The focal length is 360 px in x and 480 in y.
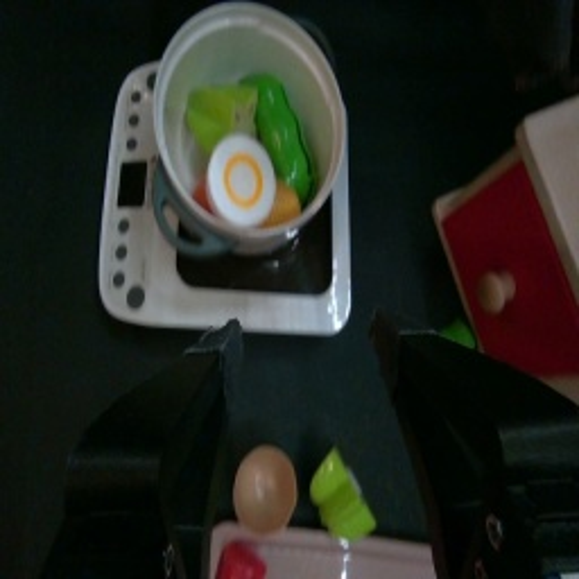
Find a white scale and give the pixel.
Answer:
[141, 238]

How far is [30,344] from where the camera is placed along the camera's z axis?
304 mm

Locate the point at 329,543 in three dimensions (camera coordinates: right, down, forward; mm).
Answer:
(31, 159, 292)

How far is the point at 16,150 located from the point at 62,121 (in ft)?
0.147

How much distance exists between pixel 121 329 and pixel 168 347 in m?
0.044

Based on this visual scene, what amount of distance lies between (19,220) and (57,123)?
0.080 meters

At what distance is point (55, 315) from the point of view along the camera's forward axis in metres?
0.312

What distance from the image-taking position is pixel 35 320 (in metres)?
0.308

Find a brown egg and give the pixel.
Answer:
[265, 487]

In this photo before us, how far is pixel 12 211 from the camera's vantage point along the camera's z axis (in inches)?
12.66

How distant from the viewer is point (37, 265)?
31.7cm

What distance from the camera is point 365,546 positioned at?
297 millimetres

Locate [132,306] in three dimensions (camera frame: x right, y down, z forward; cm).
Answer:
(-14.0, 1.2, 31.2)

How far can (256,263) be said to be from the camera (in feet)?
1.096

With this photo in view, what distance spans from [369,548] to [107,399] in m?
0.244

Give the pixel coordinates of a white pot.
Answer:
[322,89]

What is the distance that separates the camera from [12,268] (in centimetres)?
31.3
